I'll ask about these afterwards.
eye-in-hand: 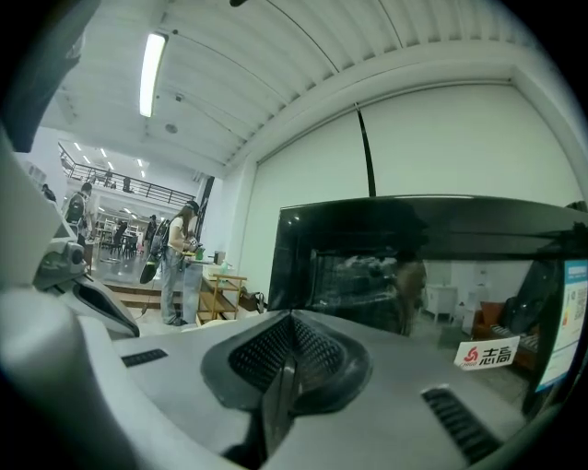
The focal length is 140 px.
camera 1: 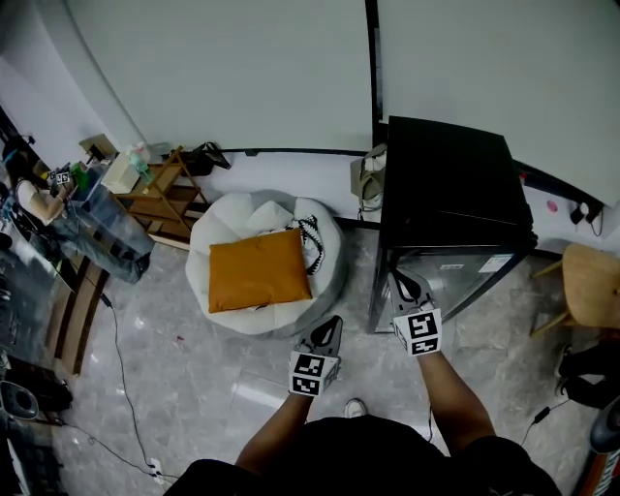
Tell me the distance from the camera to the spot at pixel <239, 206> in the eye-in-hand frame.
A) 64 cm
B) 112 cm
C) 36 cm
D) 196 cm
D
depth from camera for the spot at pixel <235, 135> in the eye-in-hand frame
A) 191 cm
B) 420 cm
A
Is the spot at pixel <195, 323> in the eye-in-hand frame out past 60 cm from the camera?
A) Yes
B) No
A
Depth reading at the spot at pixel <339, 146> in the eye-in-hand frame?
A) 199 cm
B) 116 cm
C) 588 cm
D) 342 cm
B
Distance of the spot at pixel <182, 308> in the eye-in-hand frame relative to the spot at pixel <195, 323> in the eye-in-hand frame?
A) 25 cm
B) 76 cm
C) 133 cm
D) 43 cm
A
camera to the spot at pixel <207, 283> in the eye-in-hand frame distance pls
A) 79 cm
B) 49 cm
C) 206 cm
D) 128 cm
D
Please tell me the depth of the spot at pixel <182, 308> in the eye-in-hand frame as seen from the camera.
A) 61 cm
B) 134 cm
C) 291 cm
B
